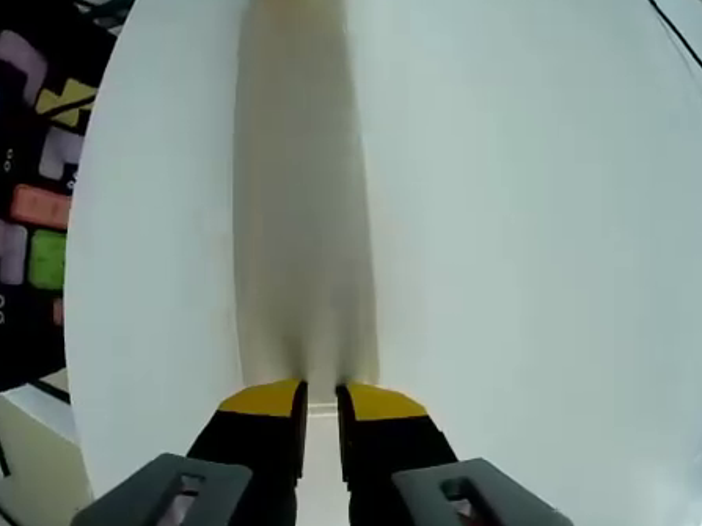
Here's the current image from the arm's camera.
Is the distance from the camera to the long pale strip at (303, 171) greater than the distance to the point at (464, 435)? no
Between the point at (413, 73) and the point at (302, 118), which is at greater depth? the point at (413, 73)
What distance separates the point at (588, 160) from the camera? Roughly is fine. around 16 cm
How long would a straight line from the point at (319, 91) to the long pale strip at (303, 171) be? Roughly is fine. around 4 cm
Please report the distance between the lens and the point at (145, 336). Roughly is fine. around 16 cm
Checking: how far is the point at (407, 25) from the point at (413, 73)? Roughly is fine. around 4 cm
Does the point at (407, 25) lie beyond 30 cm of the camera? no
